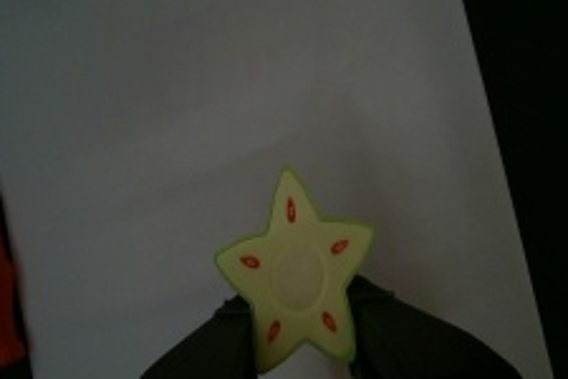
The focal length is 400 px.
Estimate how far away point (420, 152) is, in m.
0.213
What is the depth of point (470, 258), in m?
0.211
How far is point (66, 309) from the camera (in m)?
0.228
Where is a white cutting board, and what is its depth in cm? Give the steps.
Location: (220, 56)
Edges: (12, 230), (493, 138)
Size in pixels = sqrt((493 - 12)**2 + (230 - 138)**2) = 490 px
Physical size ~ 27.6 cm
Distance = focal length * physical size / size in pixels = 400 * 27.6 / 490 = 22.5 cm
